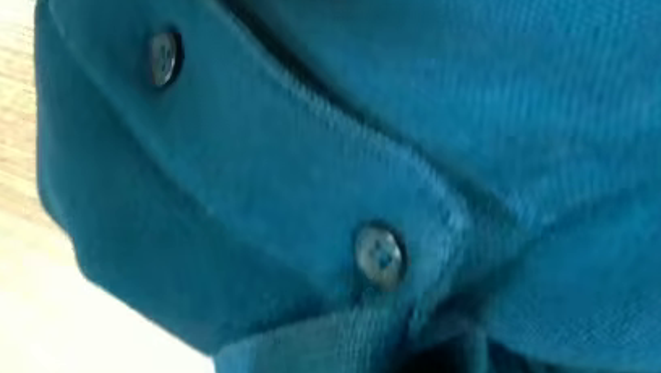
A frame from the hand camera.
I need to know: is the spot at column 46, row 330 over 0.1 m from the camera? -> yep
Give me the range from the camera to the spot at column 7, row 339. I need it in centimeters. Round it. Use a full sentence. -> From the viewpoint of this photo, the spot at column 7, row 339 is 27 cm away.
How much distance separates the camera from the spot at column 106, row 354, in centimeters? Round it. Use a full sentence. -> From the viewpoint of this photo, the spot at column 106, row 354 is 24 cm away.
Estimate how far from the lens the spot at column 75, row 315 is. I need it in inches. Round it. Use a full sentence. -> Relative to the camera, the spot at column 75, row 315 sits at a depth of 10 in.
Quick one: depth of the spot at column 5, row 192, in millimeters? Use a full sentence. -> The range from the camera to the spot at column 5, row 192 is 252 mm.
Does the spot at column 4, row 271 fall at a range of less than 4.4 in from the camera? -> nope
